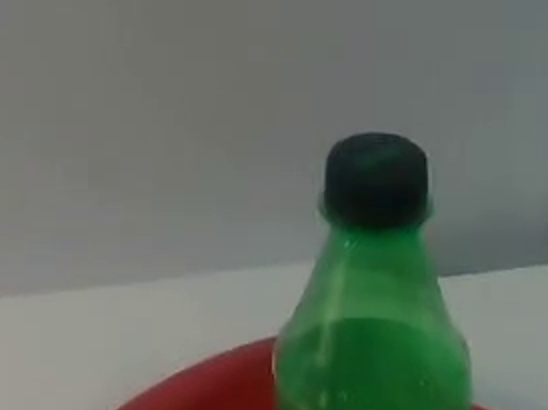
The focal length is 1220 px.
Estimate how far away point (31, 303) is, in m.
0.66
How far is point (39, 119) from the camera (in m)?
0.60
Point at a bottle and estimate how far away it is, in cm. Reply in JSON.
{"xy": [371, 351], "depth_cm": 37.0}
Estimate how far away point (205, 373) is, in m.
0.58
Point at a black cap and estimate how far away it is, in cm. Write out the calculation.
Location: (375, 173)
Opposite edges: (325, 181), (427, 181)
Size in pixels = 427 - 325 = 102 px
Real size ≈ 2.8 cm
Depth = focal length × real size / size in pixels = 1220 × 2.8 / 102 = 33.5 cm
